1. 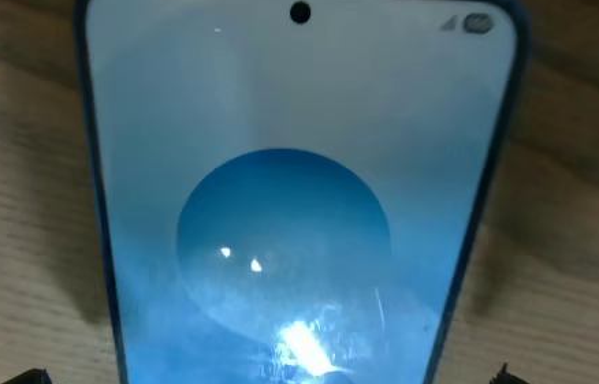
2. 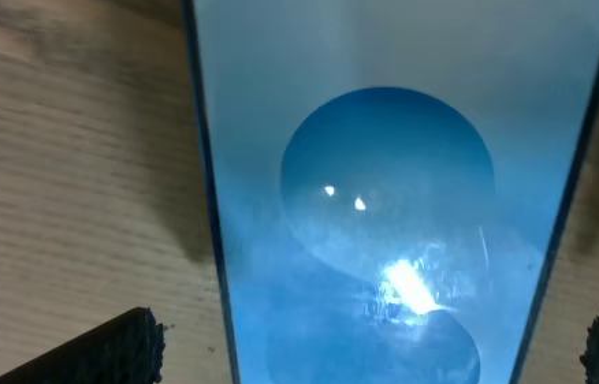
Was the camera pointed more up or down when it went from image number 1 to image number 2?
down
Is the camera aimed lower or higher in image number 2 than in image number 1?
lower
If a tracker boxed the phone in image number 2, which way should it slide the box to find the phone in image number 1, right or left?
left
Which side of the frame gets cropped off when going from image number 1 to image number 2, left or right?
right
